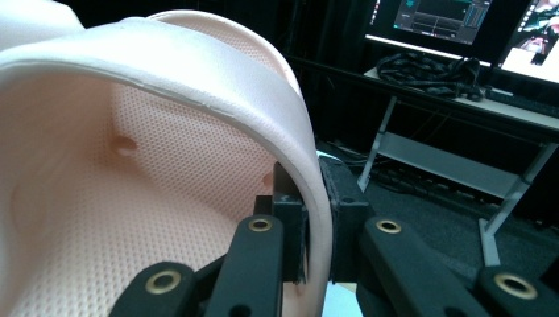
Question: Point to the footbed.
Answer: (99, 218)

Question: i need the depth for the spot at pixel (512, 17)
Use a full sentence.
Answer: From the viewpoint of this photo, the spot at pixel (512, 17) is 122.5 centimeters away.

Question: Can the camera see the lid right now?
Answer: no

